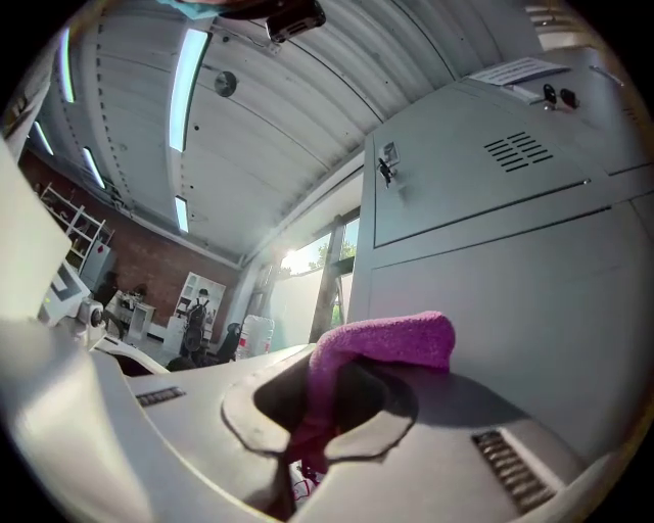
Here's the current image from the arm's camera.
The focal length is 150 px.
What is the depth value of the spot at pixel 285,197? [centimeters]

approx. 202.0 cm

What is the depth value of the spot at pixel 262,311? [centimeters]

approx. 262.8 cm

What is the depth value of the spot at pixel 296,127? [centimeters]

approx. 115.8 cm

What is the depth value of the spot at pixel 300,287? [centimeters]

approx. 191.5 cm

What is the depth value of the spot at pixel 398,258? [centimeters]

approx. 16.3 cm

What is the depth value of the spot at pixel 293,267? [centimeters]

approx. 232.2 cm

